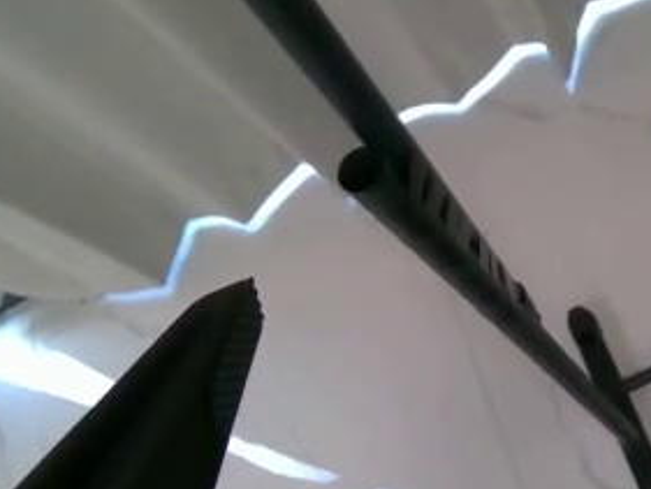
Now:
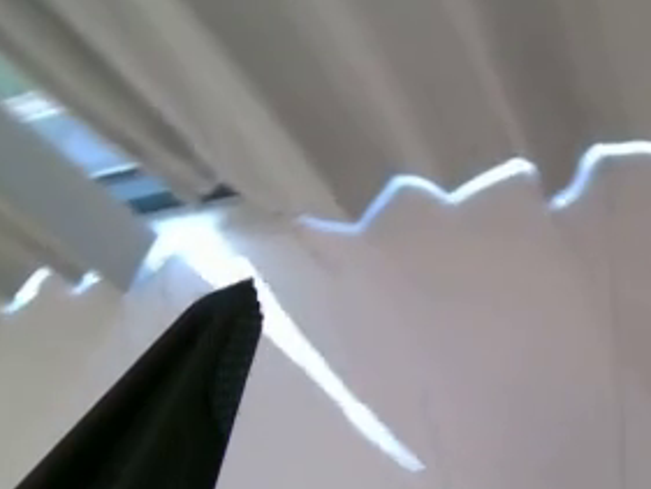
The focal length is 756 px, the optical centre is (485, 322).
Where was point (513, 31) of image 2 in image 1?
[237, 46]
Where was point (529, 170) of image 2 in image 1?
[315, 173]
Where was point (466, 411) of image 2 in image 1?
[338, 432]
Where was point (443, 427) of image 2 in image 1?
[321, 457]
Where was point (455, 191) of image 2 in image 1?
[252, 218]
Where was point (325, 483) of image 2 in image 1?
out of view
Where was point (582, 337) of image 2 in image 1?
[422, 320]
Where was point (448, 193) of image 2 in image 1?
[246, 222]
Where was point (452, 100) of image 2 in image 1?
[208, 132]
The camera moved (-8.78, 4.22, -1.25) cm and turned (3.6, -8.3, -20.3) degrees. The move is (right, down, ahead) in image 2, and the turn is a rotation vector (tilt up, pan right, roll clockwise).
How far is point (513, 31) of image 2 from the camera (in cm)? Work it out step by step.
Match in image 1: (237, 46)
Lens distortion: small
Without the rotation = (237, 46) rotated by (-3.6, 8.3, 20.3) degrees = (452, 58)
Shift in x = 452 - 513 = -61 px
Pixels from centre = 452 - 485 = -33 px
Depth = (focal length · move right - pixels from centre · move ahead) / shift = (756 · (-8.78) - (-33) · (-1.25)) / (-61) = (-6637.68 - 41.25) / (-61) = -6678.93 / (-61) = 109.5 cm
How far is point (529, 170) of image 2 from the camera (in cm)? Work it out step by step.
Match in image 1: (315, 173)
Lens distortion: small
Without the rotation = (315, 173) rotated by (-3.6, 8.3, 20.3) degrees = (478, 194)
Shift in x = 478 - 529 = -51 px
Pixels from centre = 478 - 485 = -7 px
Depth = (focal length · move right - pixels from centre · move ahead) / shift = (756 · (-8.78) - (-7) · (-1.25)) / (-51) = (-6637.68 - 8.75) / (-51) = -6646.43 / (-51) = 130.3 cm
